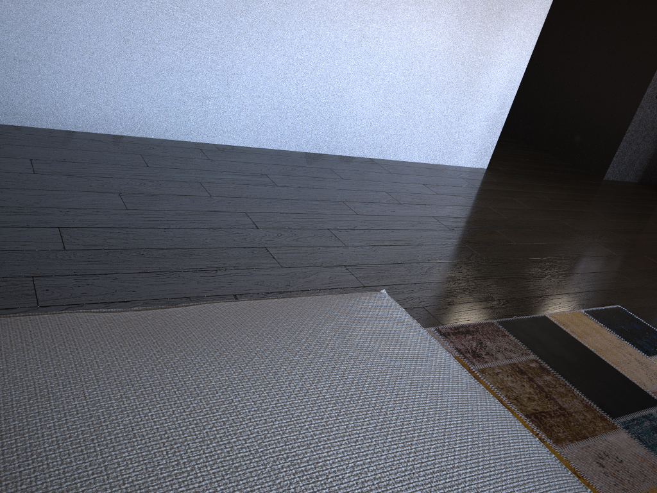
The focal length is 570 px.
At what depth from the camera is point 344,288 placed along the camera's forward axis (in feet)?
6.54

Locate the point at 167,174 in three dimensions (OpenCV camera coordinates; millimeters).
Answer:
(-712, -332, 2509)

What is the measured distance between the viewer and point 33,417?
671 mm

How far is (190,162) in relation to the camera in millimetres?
2722

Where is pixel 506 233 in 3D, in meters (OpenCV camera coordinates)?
(0.94, -0.09, 3.00)

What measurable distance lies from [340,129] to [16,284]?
226 centimetres

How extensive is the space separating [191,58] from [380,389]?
2.36 m

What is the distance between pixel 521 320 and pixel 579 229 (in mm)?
1586

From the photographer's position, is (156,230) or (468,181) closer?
(156,230)

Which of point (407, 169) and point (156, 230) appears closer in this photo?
point (156, 230)

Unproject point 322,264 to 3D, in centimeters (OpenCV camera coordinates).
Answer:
(-2, 5, 212)

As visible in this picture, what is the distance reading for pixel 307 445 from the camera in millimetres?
723

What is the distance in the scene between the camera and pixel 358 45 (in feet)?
10.5

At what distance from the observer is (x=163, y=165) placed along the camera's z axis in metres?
2.59

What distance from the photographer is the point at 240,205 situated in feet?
7.92

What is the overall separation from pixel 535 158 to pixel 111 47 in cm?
378

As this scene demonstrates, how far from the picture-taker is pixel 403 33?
131 inches

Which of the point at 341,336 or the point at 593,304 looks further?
the point at 593,304

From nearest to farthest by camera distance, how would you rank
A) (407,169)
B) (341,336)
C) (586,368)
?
1. (341,336)
2. (586,368)
3. (407,169)

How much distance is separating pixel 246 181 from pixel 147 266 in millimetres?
986

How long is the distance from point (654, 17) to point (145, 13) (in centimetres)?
416

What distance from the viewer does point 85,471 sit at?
61 centimetres

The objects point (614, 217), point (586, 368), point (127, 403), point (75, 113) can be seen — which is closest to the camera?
point (127, 403)
